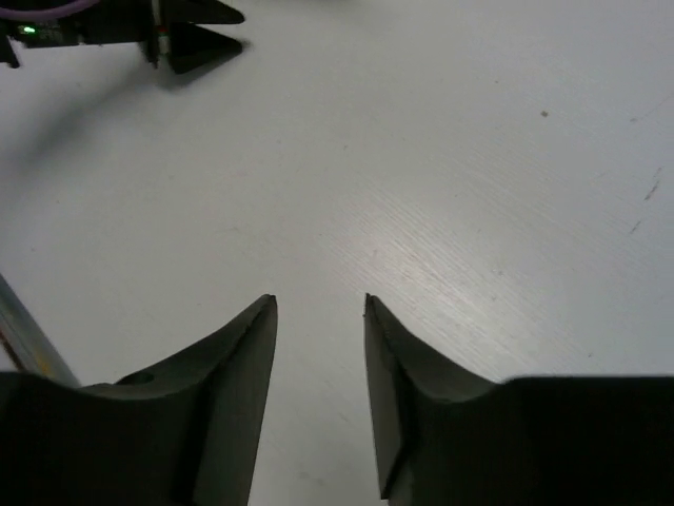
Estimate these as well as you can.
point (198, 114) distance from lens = 18 inches
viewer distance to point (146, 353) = 15 inches
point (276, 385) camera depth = 14 inches
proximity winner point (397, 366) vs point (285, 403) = Point (397, 366)
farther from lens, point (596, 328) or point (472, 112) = Point (472, 112)
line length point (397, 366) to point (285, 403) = 11 inches
